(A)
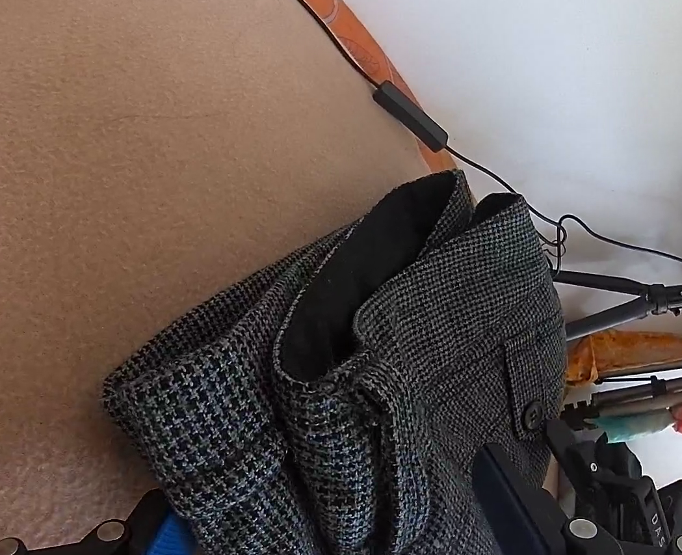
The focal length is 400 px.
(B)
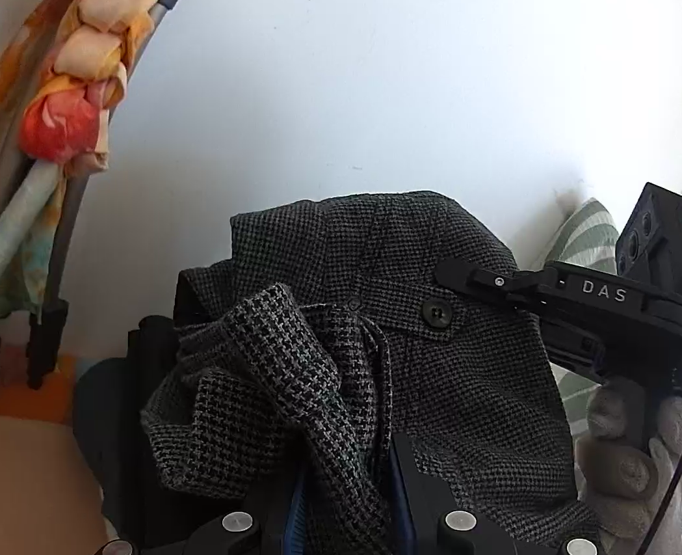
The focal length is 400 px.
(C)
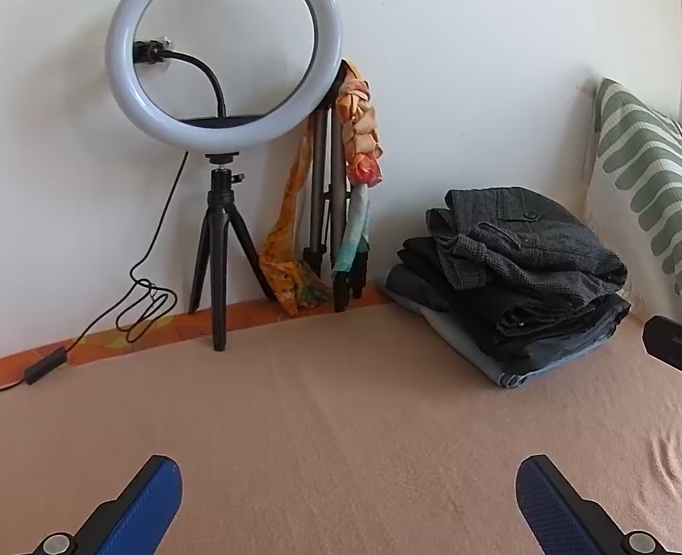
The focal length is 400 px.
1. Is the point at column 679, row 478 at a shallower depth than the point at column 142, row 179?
yes
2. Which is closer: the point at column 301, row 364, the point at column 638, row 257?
I'd say the point at column 301, row 364.
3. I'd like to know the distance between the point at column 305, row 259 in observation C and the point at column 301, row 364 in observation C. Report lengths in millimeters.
roughly 168 mm
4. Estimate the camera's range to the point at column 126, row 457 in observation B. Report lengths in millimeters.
Estimated at 156 mm.
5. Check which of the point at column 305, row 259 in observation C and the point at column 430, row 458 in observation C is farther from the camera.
The point at column 305, row 259 in observation C is further.
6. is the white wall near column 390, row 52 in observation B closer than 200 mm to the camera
no
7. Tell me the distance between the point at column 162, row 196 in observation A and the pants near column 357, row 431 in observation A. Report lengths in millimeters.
My estimate is 103 mm.
